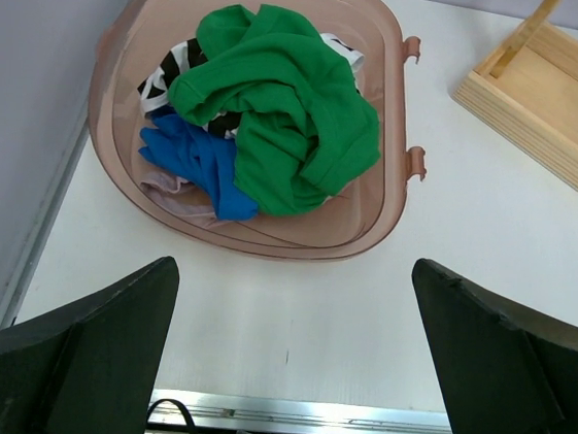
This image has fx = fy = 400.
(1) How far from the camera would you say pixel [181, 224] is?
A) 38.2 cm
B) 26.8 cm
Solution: A
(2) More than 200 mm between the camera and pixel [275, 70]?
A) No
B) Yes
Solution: B
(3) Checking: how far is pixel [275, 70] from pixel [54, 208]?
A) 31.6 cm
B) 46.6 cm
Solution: A
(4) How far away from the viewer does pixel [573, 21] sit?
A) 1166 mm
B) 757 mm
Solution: B
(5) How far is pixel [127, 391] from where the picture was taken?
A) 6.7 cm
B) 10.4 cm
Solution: B
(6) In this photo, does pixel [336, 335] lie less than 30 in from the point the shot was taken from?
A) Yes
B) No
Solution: A
